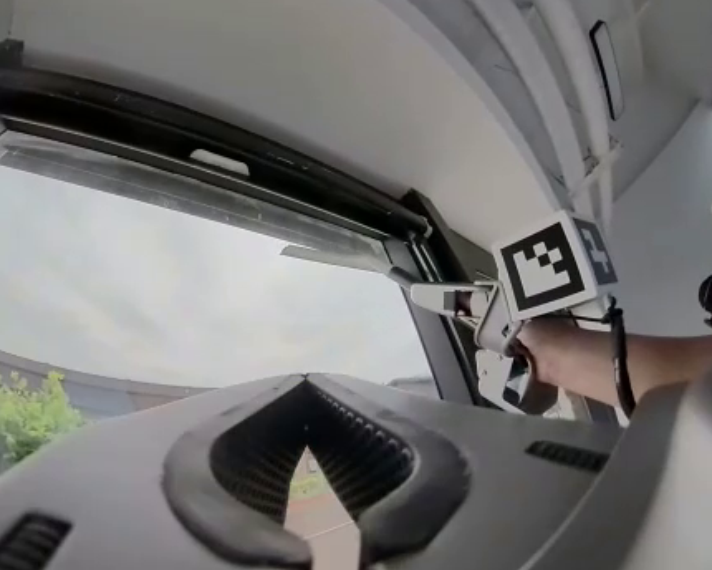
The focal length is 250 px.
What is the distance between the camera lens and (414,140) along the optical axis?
18.80 inches

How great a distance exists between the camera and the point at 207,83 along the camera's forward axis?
0.270 meters

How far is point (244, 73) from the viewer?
0.279 m

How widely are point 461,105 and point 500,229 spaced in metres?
0.557

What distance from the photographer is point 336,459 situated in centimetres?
9.1

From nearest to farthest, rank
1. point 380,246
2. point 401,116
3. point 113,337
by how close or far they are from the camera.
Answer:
point 113,337
point 401,116
point 380,246

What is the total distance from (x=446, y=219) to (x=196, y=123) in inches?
27.16

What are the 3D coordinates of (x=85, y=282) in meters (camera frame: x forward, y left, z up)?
(0.177, 0.292, -0.008)

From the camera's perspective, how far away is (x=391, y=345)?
0.434 m

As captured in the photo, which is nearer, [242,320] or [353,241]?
[242,320]

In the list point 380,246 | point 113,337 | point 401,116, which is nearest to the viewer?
point 113,337

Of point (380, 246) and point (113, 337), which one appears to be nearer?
point (113, 337)

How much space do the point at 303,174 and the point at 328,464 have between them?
1.122 ft

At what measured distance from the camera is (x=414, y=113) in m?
0.424

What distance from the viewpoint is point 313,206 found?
36.3 centimetres

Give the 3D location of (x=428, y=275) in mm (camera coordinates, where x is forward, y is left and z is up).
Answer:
(485, -139, 16)

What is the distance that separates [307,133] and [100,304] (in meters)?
0.423

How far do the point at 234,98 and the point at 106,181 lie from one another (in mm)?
242

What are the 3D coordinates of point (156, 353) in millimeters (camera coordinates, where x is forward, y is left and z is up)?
(211, 206, -80)

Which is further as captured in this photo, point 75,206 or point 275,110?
point 275,110

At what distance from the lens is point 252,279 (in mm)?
328

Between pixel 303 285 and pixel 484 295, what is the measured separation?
25.1 centimetres

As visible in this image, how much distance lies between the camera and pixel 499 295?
200mm
